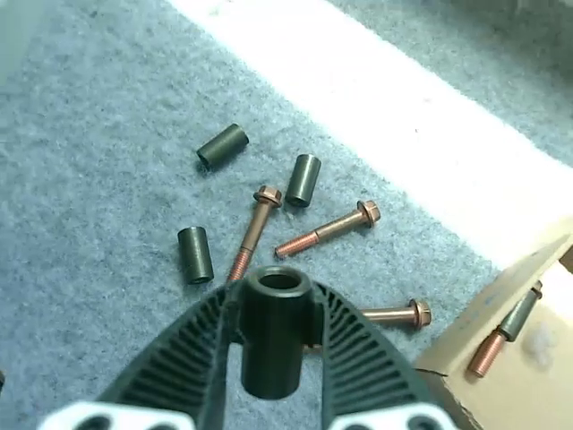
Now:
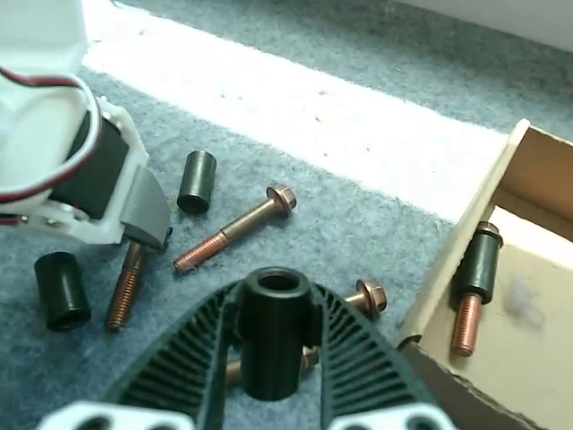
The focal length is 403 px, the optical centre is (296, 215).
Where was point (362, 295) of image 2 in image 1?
[412, 311]
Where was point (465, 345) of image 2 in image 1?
[479, 370]
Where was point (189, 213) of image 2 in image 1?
[292, 206]
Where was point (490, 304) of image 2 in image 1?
[512, 343]
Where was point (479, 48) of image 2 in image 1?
out of view
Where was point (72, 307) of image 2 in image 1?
[202, 274]
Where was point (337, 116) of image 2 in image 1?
[436, 129]
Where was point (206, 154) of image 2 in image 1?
[313, 159]
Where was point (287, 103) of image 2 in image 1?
[393, 106]
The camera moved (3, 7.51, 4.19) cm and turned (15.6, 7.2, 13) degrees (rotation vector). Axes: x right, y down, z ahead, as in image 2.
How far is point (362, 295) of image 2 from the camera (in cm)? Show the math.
In image 1: (412, 311)
Lens distortion: small
Corrected for the turn = (412, 311) rotated by (-15.6, -7.2, -13) degrees = (400, 406)
Parallax in y = 406 - 295 = 111 px
Pixels from centre = 406 - 215 = 191 px
Depth = (focal length × move down - pixels from centre × move ahead) / parallax = (403 × 7.51 - 191 × 4.19) / 111 = (3026.53 - 800.29) / 111 = 2226.24 / 111 = 20.1 cm
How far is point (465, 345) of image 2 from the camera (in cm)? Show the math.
In image 1: (479, 370)
Lens distortion: small
Corrected for the turn = (479, 370) rotated by (-15.6, -7.2, -13) degrees = (486, 453)
Parallax in y = 453 - 345 = 108 px
Pixels from centre = 453 - 215 = 238 px
Depth = (focal length × move down - pixels from centre × move ahead) / parallax = (403 × 7.51 - 238 × 4.19) / 108 = (3026.53 - 997.22) / 108 = 2029.31 / 108 = 18.8 cm
